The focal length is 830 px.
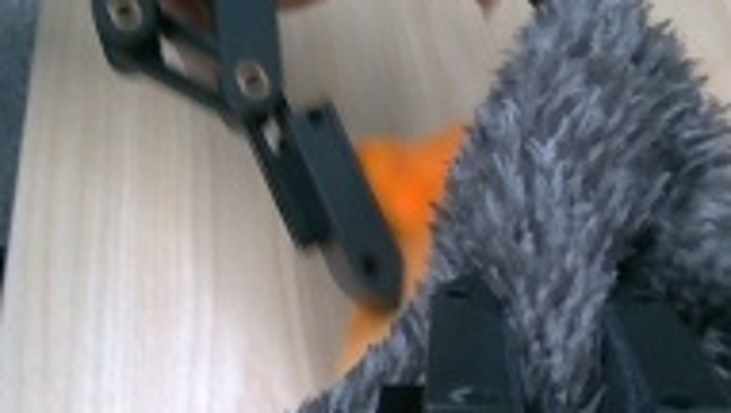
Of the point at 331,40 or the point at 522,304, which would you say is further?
the point at 331,40

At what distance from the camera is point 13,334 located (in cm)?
24.1

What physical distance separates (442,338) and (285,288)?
17.0 centimetres

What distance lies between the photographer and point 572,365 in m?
0.081

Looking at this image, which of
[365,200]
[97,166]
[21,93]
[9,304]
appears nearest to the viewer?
[365,200]

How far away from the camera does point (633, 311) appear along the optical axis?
3.27 inches

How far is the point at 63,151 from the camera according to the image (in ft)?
0.936

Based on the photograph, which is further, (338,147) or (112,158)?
(112,158)

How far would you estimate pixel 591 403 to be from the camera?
0.262ft

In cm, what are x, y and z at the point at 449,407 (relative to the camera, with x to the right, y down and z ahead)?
(0.7, 1.7, 7.0)

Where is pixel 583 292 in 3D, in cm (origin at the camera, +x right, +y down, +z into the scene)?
(2.3, 0.9, 8.4)

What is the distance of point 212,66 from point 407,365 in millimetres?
75

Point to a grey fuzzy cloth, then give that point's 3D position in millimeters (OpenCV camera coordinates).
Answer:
(606, 181), at (26, -3, 88)

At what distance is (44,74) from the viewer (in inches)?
12.13

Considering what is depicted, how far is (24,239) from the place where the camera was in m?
0.263

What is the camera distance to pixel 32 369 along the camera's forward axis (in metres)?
0.235

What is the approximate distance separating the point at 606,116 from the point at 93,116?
23.7 cm

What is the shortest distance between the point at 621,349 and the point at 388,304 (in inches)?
2.65
